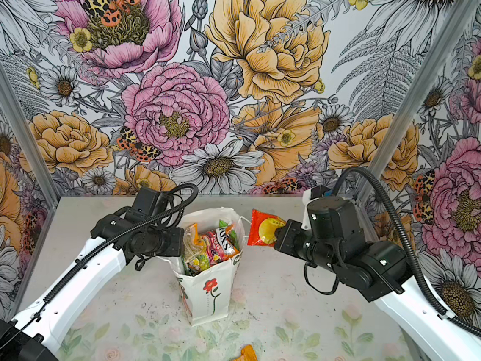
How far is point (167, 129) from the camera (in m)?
1.043
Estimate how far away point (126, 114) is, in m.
1.005
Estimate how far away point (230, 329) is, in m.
0.908
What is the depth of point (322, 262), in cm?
54.4
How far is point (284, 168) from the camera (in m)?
1.180
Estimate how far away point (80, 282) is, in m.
0.480
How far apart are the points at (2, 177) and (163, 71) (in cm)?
55.6
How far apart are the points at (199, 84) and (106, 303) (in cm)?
69.7
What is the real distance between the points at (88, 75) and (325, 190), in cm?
72.2
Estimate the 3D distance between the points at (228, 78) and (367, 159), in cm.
60.0
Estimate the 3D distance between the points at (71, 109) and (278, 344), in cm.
91.8
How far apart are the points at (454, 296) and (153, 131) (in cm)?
97.6
